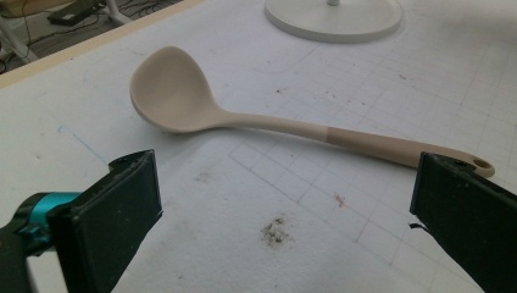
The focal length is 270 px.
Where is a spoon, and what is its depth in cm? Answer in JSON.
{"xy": [173, 100], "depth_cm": 24.9}
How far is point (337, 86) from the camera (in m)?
0.292
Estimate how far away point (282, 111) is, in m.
0.265
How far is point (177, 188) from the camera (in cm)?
20.7
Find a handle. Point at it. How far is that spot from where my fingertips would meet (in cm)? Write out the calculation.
Where the fingertips would meet: pixel (281, 164), depth ≈ 11.4 cm
Handle: pixel (399, 150), depth ≈ 21.4 cm
Ahead = object depth - fingertip depth = 21.4 - 11.4 = 10.0 cm
Right of the fingertips ≈ 10.5 cm
Down from the fingertips ≈ -0.4 cm
Straight-line distance = sqrt(ahead^2 + right^2 + down^2) = sqrt(10.0^2 + 10.5^2 + (-0.4)^2) = 14.5 cm
